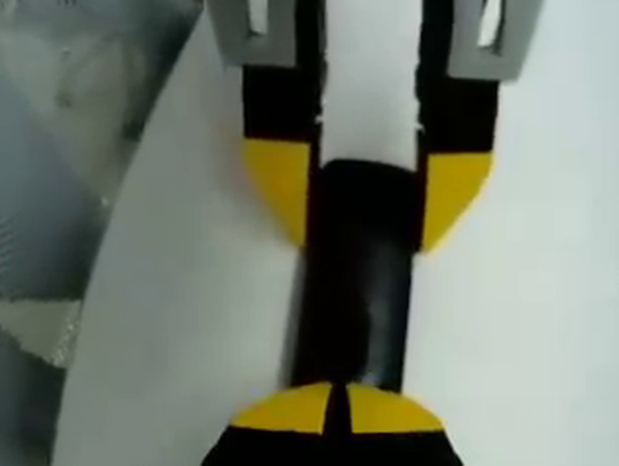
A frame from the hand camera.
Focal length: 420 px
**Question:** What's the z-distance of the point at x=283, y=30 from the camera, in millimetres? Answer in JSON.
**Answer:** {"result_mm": 101}

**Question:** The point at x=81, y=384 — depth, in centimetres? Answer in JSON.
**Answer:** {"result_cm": 15.0}

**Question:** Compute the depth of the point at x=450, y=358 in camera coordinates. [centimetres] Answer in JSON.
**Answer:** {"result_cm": 15.0}

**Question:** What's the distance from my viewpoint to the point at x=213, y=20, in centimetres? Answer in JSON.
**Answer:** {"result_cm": 10.1}

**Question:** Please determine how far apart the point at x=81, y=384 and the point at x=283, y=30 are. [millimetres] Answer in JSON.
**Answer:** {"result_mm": 158}

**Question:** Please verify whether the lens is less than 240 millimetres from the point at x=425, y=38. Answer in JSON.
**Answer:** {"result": true}

